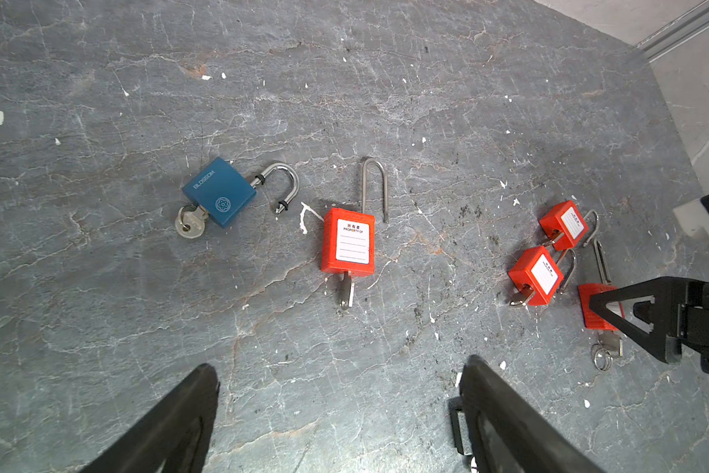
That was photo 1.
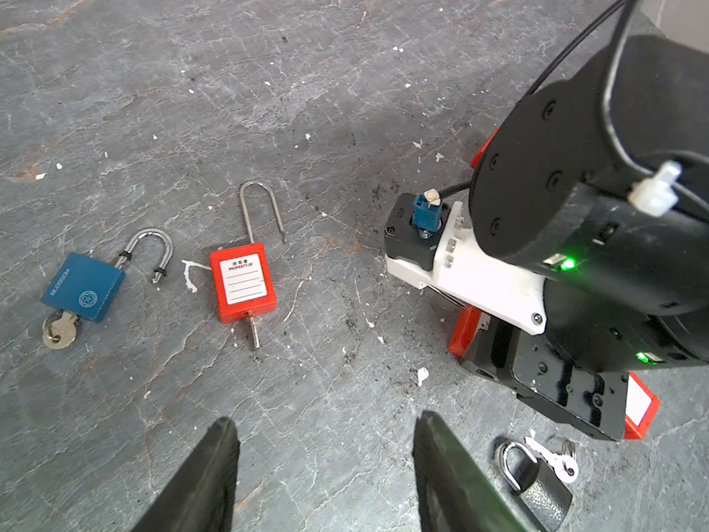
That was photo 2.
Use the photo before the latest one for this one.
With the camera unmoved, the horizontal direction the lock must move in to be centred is left.
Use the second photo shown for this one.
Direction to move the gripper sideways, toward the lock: left.
